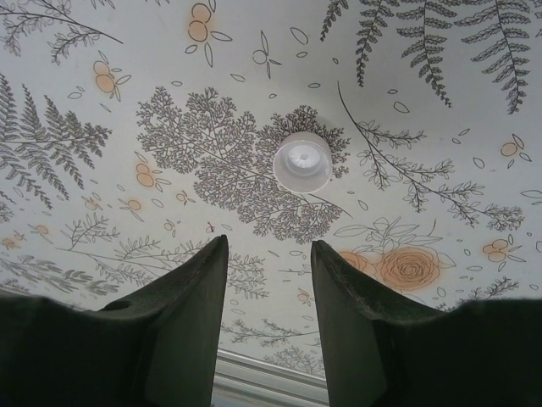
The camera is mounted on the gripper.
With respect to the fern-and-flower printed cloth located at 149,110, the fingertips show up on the right side of the frame.
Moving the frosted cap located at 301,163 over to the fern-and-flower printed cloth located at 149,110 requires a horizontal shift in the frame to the left.
